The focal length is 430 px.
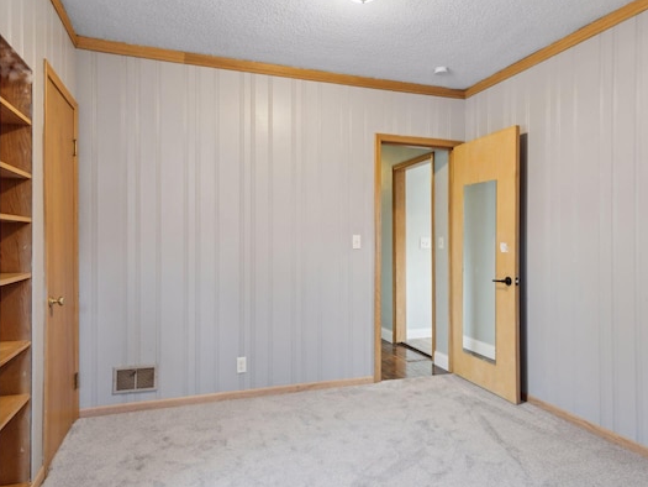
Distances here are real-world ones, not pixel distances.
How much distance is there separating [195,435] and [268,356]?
84cm

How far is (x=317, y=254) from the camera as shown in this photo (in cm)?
343

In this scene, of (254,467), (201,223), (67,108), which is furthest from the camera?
(201,223)

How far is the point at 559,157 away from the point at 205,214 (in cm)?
248

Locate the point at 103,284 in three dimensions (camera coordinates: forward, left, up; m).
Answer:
(2.92, 1.49, -0.28)

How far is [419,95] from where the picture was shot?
12.2 ft

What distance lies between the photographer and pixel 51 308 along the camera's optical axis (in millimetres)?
2259

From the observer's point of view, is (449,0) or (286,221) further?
(286,221)

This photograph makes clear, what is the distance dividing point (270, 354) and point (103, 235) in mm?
1454

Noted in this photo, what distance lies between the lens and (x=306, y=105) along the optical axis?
11.2ft

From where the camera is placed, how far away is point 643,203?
2396 millimetres

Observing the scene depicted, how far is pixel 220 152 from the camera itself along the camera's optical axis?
3.18m

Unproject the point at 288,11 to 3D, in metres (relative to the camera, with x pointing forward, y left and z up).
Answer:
(2.54, 0.21, 1.35)

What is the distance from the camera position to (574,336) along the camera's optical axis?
2.82 m

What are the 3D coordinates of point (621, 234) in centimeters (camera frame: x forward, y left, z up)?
(251, -172, 5)

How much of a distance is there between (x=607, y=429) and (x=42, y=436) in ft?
10.2

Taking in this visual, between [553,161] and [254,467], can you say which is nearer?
[254,467]

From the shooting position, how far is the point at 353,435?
260 centimetres

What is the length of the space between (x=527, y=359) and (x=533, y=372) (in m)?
0.11

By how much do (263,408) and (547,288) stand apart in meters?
2.16

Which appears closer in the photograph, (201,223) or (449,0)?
(449,0)

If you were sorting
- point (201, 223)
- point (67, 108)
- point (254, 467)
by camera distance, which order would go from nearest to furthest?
point (254, 467) < point (67, 108) < point (201, 223)

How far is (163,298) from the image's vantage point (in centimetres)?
304
